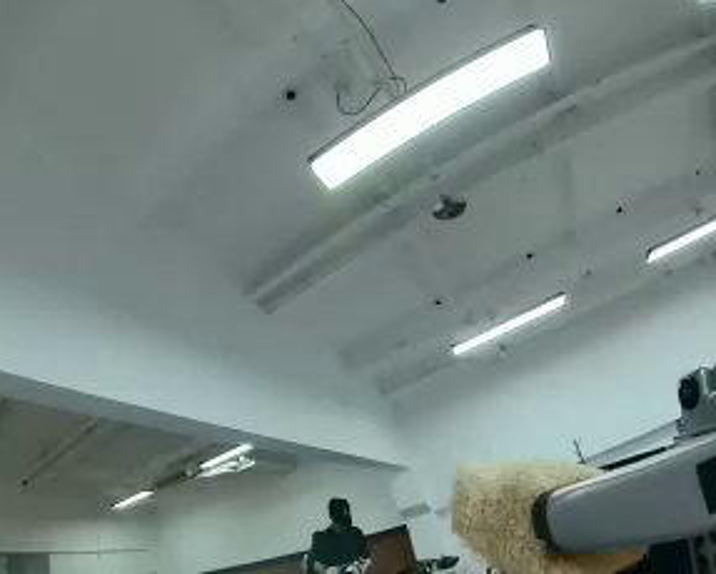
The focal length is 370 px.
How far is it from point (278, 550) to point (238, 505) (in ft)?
3.513

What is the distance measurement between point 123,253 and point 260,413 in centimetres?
140.7

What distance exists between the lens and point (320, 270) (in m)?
3.175

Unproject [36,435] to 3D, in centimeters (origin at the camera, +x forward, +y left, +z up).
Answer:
(382.3, 444.6, -176.7)

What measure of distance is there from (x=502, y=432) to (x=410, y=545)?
199.0cm

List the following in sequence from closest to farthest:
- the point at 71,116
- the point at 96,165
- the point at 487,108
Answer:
1. the point at 71,116
2. the point at 96,165
3. the point at 487,108

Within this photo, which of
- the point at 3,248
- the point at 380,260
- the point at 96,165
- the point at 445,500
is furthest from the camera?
the point at 445,500

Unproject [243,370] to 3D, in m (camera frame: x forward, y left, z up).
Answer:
(2.587, 0.819, -0.575)

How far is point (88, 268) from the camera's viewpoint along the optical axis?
1824 millimetres

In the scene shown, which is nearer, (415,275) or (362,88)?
(362,88)

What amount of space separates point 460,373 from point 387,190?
305.6 centimetres

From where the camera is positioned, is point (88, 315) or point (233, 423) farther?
point (233, 423)

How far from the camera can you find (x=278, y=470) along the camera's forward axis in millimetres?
5358

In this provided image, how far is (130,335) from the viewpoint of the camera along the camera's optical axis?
1836 millimetres

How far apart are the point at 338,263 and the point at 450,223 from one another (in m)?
1.102

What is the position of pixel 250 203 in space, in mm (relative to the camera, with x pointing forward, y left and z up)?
(2843, 776, 645)

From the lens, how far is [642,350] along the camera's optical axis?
4.487m

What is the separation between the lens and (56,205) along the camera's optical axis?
6.016 feet

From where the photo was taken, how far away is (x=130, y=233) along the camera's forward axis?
228.5cm

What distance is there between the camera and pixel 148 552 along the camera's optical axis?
4798 mm

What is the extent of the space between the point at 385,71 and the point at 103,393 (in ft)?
7.811

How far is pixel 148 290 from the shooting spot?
7.065 feet

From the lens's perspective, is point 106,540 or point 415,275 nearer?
point 415,275
